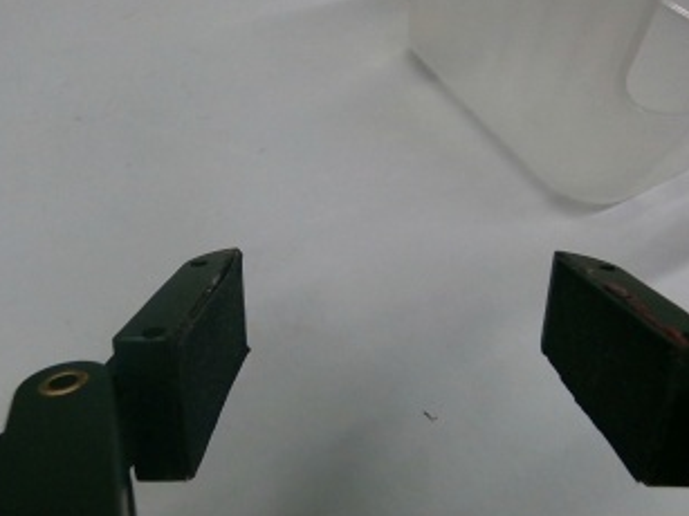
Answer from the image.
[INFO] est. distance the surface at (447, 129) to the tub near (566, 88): 0.061m
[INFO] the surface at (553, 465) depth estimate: 0.133m
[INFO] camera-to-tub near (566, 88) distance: 0.153m
